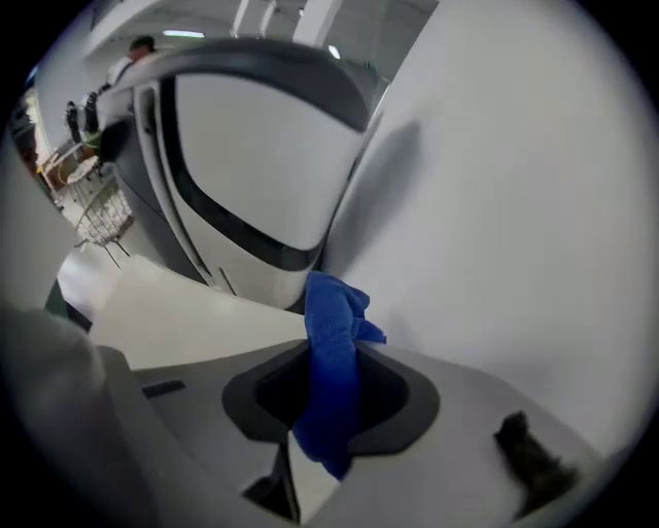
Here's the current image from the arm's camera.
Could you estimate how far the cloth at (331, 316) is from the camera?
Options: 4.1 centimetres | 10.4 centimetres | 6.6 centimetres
10.4 centimetres

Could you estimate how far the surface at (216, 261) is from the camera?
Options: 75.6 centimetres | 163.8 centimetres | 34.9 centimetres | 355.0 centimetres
34.9 centimetres

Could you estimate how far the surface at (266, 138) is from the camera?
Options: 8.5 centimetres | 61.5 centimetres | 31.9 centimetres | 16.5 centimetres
16.5 centimetres

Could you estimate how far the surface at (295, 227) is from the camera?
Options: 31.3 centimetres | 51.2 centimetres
31.3 centimetres

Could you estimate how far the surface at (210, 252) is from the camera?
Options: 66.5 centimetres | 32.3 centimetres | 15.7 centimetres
32.3 centimetres

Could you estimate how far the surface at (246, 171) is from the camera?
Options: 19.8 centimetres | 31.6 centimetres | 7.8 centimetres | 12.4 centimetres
19.8 centimetres

